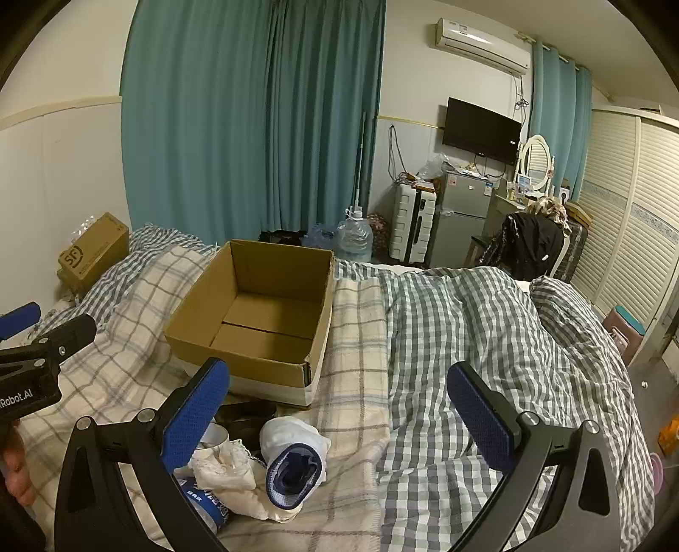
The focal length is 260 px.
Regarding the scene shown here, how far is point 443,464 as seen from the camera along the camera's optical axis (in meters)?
0.21

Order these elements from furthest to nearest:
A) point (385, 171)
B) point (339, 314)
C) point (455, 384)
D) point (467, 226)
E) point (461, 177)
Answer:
point (385, 171)
point (467, 226)
point (461, 177)
point (339, 314)
point (455, 384)

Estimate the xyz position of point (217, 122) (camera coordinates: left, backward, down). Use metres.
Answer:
(0.704, -1.177, -0.943)

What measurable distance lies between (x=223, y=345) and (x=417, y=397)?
29.8 centimetres

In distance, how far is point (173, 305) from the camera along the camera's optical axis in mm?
412

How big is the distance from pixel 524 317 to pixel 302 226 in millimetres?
2248

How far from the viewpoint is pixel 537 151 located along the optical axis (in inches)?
65.11

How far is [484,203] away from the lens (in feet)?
5.67

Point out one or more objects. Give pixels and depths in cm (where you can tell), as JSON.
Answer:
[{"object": "water jug", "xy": [354, 238]}, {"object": "rumpled green-checked duvet", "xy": [488, 331], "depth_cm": 36.5}, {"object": "blue-labelled packet", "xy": [204, 505]}]

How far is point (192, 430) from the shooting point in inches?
2.68

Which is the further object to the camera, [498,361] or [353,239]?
[353,239]

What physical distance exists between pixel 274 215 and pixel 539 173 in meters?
2.57

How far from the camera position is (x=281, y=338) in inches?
15.88

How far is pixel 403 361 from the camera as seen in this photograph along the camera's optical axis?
36.7cm

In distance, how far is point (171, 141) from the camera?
855 mm

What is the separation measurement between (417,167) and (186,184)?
1775 millimetres

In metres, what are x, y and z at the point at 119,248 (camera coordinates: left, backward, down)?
(0.558, -0.484, -0.093)

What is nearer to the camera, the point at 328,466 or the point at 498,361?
the point at 328,466
